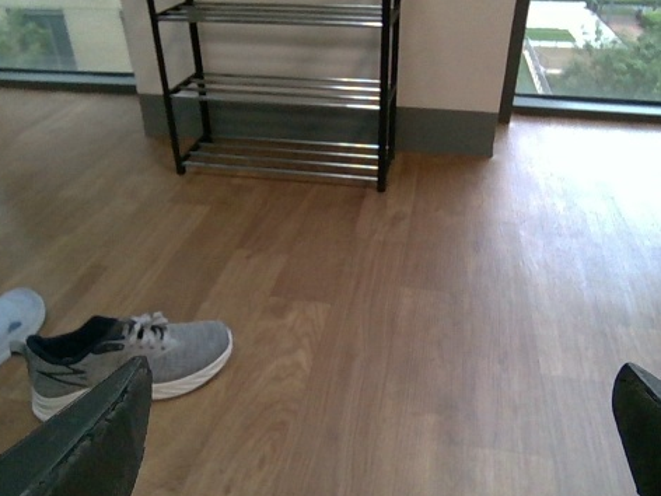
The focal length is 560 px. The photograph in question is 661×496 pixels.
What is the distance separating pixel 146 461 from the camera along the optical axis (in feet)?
2.218

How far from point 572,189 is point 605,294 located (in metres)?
0.414

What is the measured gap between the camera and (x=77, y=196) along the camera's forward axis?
4.190 ft

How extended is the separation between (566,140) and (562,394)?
99.2 centimetres

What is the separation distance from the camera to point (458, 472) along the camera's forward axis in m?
0.654

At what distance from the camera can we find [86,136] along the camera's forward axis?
1600 mm

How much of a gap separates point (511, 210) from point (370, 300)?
1.482ft

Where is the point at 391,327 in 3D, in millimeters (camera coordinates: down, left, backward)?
(125, -96, -880)

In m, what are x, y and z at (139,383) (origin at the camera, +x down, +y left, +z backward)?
(0.022, 0.032, -0.093)

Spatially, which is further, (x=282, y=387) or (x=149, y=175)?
(x=149, y=175)

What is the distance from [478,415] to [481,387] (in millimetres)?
52

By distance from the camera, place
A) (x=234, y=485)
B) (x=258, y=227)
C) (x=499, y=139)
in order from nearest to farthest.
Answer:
(x=234, y=485) < (x=258, y=227) < (x=499, y=139)

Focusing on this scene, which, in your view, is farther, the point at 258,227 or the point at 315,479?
the point at 258,227

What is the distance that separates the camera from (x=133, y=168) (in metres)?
1.406

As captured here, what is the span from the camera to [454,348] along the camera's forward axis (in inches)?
32.92

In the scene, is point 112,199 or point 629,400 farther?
point 112,199

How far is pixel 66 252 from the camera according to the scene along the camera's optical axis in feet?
3.518

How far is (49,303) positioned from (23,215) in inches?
14.30

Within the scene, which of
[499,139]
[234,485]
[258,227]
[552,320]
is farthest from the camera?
[499,139]

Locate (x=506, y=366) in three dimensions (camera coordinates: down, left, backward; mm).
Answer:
(172, -255, -803)

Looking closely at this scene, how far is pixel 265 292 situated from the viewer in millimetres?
963

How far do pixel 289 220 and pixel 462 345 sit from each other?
1.602ft

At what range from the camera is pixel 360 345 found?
846mm
